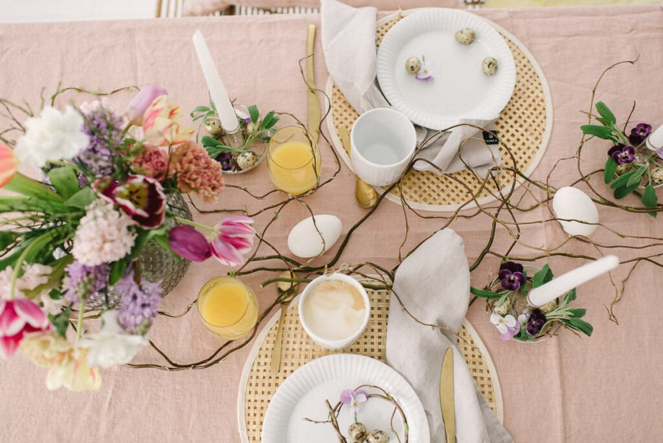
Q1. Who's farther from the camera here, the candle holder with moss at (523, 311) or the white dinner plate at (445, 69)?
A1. The white dinner plate, it's more distant.

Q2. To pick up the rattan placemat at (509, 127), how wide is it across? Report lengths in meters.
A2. About 0.347 m.

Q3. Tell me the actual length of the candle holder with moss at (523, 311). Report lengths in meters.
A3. I'd say 0.186 m.

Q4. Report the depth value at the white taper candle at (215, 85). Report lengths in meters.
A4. Somewhere near 0.783 m.

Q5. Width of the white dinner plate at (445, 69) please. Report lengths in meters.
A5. It measures about 0.236 m.

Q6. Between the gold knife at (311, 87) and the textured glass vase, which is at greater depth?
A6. The gold knife sits farther back.

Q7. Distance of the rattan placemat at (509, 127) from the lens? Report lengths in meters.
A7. About 0.947 m from the camera.

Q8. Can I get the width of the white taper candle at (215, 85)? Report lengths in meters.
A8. 0.022 m wide.

